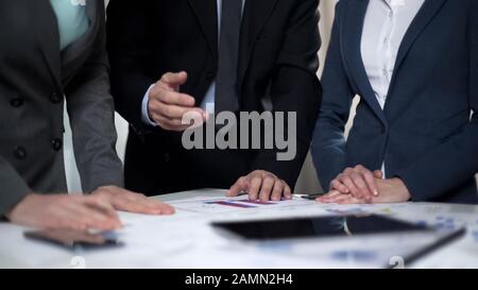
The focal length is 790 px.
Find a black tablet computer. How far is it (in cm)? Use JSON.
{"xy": [346, 234], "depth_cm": 77.8}
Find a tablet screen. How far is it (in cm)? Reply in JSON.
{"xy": [319, 226], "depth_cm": 81.9}
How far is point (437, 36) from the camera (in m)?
1.177
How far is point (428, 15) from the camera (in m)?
1.177
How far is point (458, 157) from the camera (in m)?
1.145
